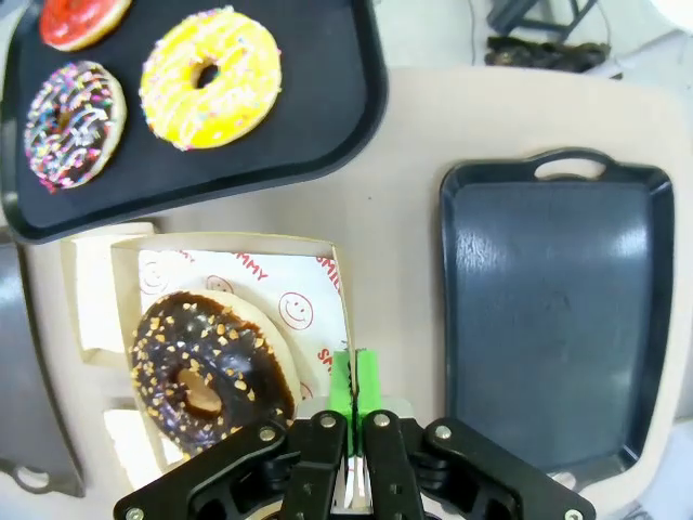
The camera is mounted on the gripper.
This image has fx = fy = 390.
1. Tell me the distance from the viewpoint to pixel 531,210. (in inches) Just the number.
14.0
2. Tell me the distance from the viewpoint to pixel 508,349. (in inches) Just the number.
14.8
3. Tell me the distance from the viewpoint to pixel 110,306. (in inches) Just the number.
15.0
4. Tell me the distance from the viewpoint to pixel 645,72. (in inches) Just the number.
38.2
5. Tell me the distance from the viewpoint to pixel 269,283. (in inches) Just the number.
6.4
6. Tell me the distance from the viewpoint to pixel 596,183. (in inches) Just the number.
13.8
